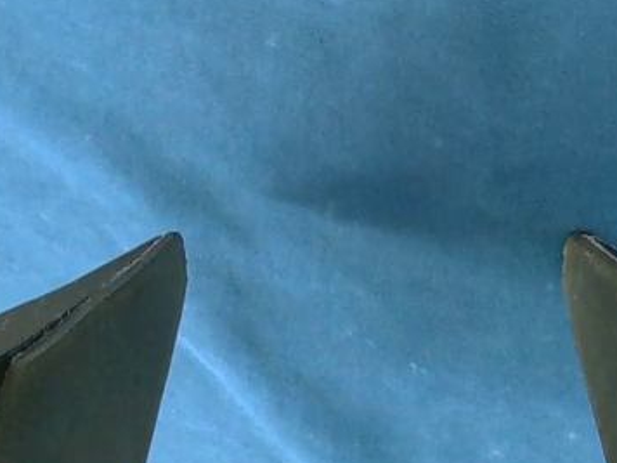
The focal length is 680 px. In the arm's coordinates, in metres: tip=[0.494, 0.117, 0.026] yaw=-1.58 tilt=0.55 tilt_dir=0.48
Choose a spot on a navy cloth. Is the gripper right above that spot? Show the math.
Navy cloth: at (378, 14)
Where the gripper would land: (389, 220)
Error right in the picture ≈ -0.001 m
Error up in the picture ≈ 0.048 m
Picture right, in the arm's axes = (cos(yaw), sin(yaw)) = (cos(-1.58), sin(-1.58)) = (-0.009, -1.000)
Picture up, in the arm's axes = (-sin(yaw), cos(yaw)) = (1.000, -0.009)
Move = error right × picture right + error up × picture up = -0.001 × (-0.009, -1.000) + 0.048 × (1.000, -0.009) = (0.048, 0.001) m
New position = tip + move = (0.494, 0.117) + (0.048, 0.001) = (0.542, 0.118) m
Length of the move = √(0.048² + 0.001²) = 0.048 m
Lined up (within 0.02 m)? 0.048 ≥ 0.02, so no
